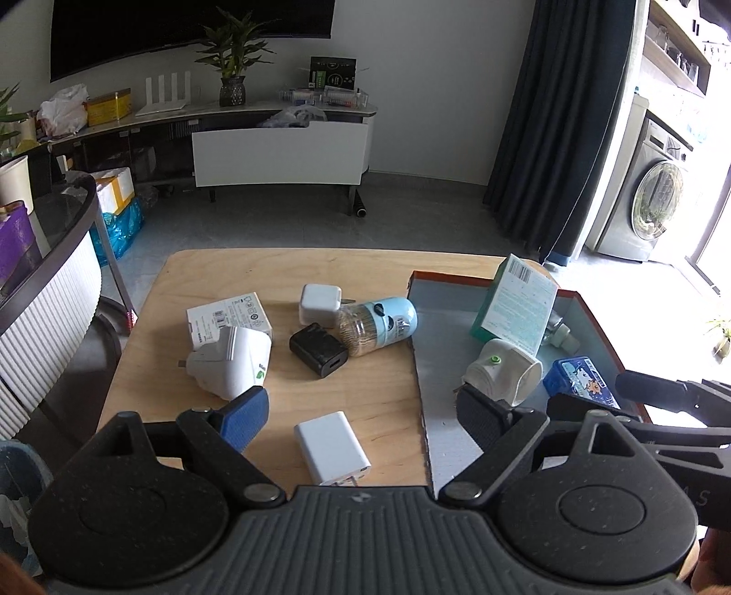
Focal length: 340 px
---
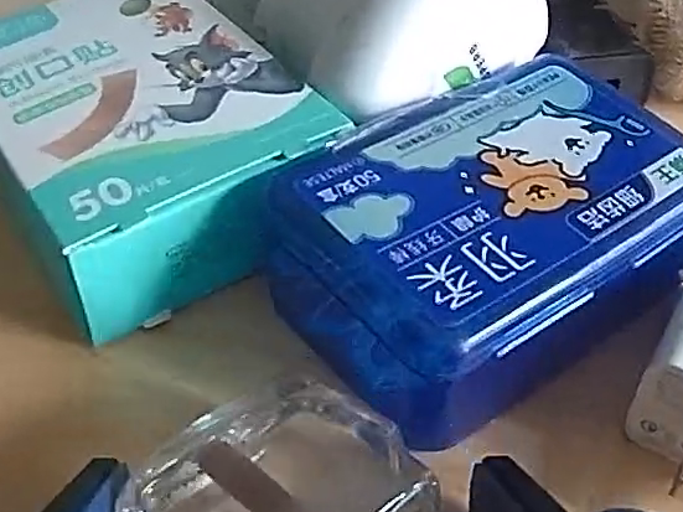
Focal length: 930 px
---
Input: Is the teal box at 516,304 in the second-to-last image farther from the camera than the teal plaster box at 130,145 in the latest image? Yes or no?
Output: Yes
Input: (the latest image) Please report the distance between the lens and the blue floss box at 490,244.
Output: 15.9 centimetres
